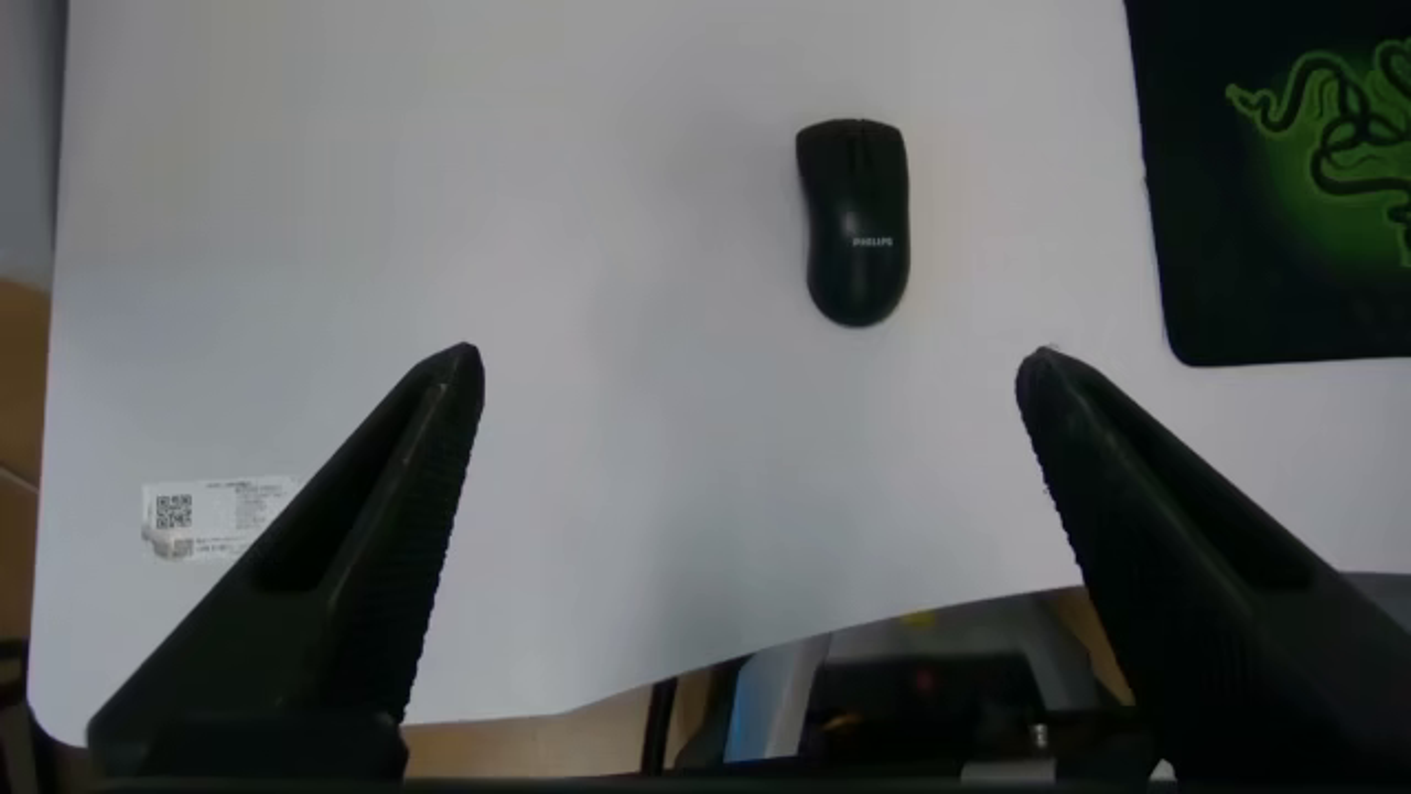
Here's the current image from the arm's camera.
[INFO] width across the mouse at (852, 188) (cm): 5
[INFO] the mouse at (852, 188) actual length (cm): 11
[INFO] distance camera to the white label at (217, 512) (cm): 35
